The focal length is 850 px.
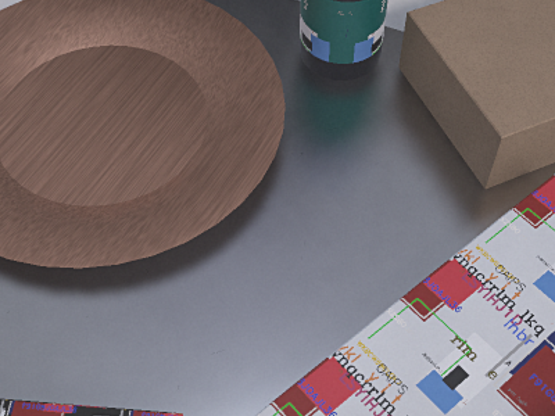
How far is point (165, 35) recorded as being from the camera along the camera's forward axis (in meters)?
0.559

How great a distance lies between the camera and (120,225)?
0.472 meters

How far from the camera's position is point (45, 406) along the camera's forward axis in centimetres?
38.3

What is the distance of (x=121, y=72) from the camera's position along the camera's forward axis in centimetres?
54.7

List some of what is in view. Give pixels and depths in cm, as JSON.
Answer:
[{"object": "book", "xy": [521, 404], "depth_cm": 39.5}]

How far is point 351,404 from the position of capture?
0.397 m

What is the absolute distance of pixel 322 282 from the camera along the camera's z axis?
462mm

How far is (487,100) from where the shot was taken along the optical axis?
47.3 centimetres

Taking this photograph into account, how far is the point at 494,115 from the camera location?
1.529 ft
